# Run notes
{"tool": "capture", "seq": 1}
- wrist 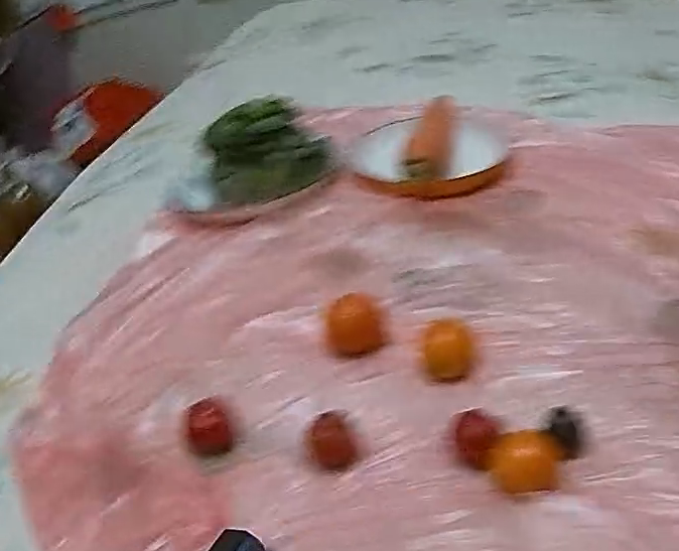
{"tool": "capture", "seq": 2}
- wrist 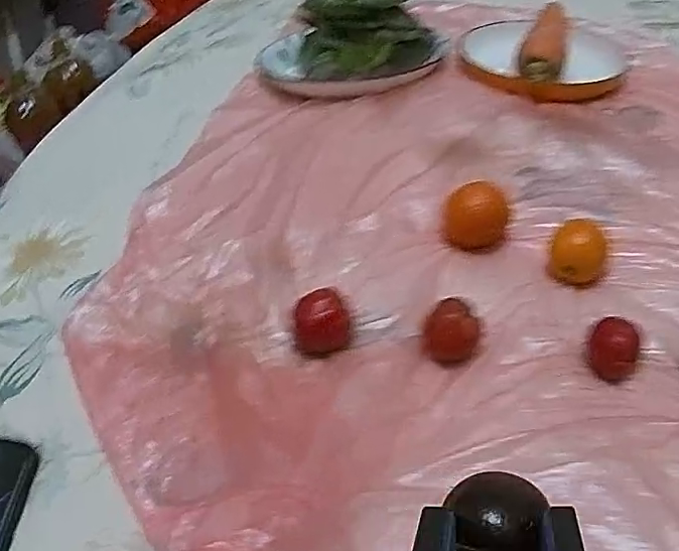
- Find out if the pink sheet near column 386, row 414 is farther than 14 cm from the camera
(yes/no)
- yes
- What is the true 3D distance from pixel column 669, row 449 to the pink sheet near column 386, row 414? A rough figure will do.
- 14 cm
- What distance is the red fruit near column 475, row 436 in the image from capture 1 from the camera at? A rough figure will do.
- 34 cm
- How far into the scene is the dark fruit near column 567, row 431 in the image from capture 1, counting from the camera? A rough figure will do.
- 33 cm
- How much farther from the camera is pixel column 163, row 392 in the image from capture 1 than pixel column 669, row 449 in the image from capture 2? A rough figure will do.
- 17 cm
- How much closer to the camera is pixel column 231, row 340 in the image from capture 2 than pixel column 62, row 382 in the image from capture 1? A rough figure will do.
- 11 cm
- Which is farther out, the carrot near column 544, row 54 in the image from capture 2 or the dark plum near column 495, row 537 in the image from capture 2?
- the carrot
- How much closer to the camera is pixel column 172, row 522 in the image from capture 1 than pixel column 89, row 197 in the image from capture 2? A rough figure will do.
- 16 cm
